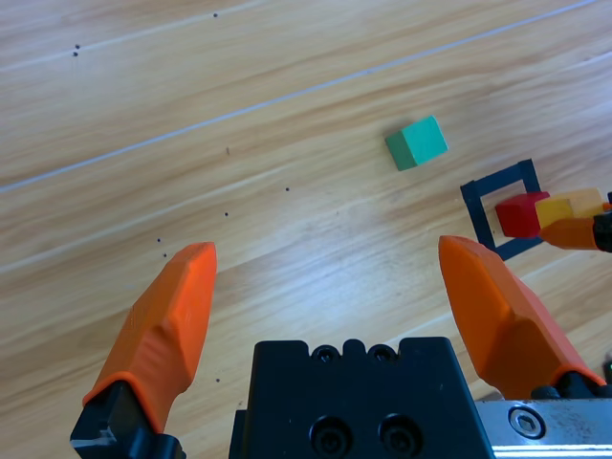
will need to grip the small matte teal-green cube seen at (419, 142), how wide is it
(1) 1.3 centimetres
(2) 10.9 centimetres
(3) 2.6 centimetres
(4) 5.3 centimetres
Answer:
4
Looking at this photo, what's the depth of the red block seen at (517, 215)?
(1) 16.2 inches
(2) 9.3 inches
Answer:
1
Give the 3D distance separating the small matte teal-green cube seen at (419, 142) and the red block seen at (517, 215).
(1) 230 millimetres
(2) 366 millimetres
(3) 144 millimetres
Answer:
3
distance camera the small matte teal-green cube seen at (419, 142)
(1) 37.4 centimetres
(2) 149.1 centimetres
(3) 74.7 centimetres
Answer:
1
